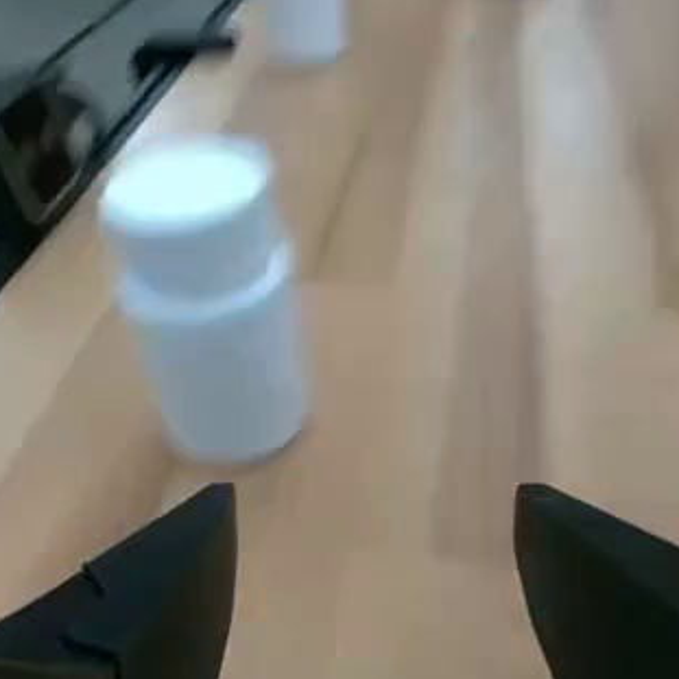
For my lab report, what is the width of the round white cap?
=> 3.5cm
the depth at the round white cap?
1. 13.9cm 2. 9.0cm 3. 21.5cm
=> 1.
